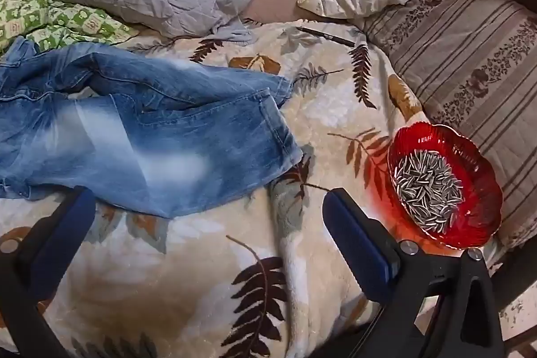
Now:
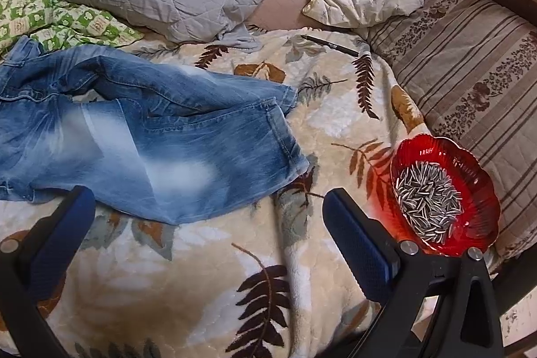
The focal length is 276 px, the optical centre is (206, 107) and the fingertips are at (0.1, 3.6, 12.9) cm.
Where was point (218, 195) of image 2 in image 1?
[212, 186]
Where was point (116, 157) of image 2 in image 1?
[109, 151]
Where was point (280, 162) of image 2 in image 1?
[273, 152]
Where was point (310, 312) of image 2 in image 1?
[307, 305]
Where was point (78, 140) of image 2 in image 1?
[72, 135]
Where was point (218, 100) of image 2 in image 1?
[211, 92]
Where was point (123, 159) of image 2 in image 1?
[116, 153]
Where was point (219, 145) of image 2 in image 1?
[213, 137]
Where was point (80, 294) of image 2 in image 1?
[76, 289]
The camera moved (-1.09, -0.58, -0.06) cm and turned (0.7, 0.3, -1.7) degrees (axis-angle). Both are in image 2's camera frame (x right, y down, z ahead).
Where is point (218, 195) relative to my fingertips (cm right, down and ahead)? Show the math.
Same point in image 1: (212, 186)
Lens distortion: small
Corrected for the turn = (212, 186) rotated by (-0.7, -0.3, 1.7) degrees = (208, 190)
Disparity in x = 208 - 218 = -10 px
Pixels from centre = 208 - 206 = 2 px
Depth = (focal length * move right - pixels from centre * move ahead) / disparity = (276 * (-1.09) - 2 * (-0.06)) / (-10) = (-300.84 - (-0.12)) / (-10) = -300.72 / (-10) = 30.1 cm
Right of the camera: about 1.4 cm
Down from the camera: about 10.0 cm
Offset = (right, down, depth) - fingertips = (1.4, 10.0, 30.1) - (0.1, 3.6, 12.9) = (1.3, 6.4, 17.2) cm
Is that point where the fingertips would close? no
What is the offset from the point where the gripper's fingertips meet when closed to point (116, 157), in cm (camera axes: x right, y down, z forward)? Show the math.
Same point in image 1: (109, 151)
Lens distortion: too large to triangulate
Estimated depth: about 27.8 cm
Right of the camera: about -9.6 cm
Down from the camera: about 5.3 cm
Offset = (right, down, depth) - fingertips = (-9.6, 5.3, 27.8) - (0.1, 3.6, 12.9) = (-9.7, 1.7, 14.9) cm
Is that point where the fingertips would close? no
